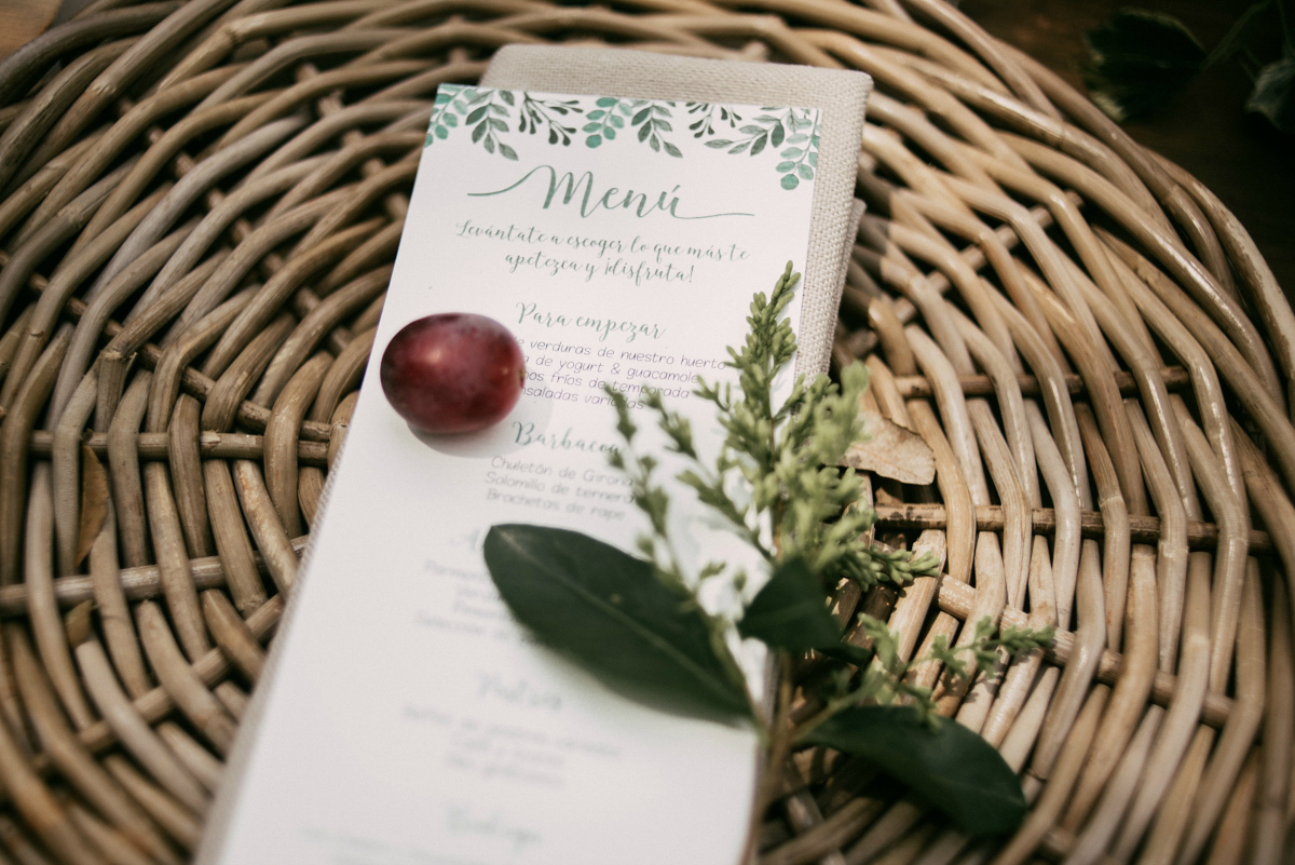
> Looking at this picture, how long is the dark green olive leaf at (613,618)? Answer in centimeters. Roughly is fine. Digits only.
6
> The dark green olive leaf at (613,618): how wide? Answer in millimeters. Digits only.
24
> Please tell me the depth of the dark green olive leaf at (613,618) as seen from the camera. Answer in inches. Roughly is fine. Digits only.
7
